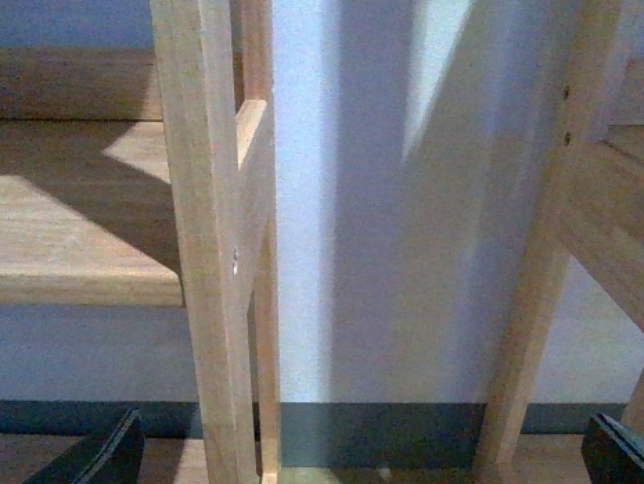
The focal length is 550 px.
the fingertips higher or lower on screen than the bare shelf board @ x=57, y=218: lower
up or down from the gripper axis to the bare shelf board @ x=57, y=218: down
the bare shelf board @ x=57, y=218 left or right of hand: left
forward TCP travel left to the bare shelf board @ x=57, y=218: 20.6 centimetres
